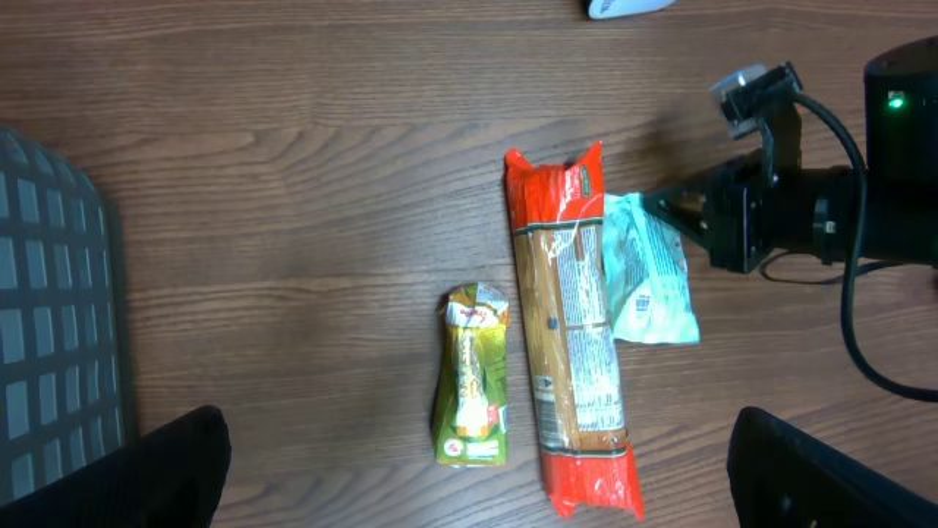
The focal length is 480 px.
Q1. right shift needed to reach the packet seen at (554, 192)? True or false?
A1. True

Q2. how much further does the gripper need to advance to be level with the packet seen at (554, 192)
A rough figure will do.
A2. Something like 0.29 m.

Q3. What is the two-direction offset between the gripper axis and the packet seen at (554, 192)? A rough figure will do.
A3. You'd move 0.06 m right and 0.04 m down.

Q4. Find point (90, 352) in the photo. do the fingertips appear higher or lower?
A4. The fingertips are lower in the photo.

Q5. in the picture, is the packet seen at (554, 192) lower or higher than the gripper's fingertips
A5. In the picture, the packet seen at (554, 192) appears higher than the gripper's fingertips.

